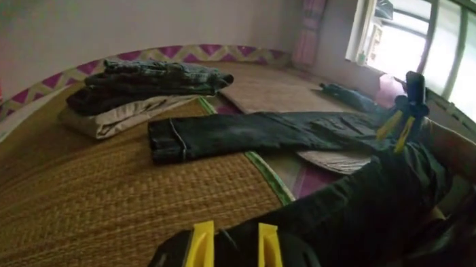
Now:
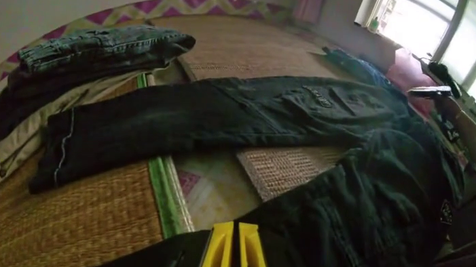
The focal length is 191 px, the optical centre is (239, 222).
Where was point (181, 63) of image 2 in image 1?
[223, 94]
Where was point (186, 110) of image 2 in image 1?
[241, 116]
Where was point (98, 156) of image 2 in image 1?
[194, 129]
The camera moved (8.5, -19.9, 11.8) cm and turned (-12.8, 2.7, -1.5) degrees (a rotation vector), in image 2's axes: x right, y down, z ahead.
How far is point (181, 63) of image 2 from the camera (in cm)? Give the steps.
Same point in image 1: (223, 94)
Lens distortion: too large to triangulate
Estimated depth ≈ 40.6 cm
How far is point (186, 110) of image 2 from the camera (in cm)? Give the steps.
Same point in image 1: (241, 116)
Lens distortion: too large to triangulate
Estimated depth ≈ 28.7 cm
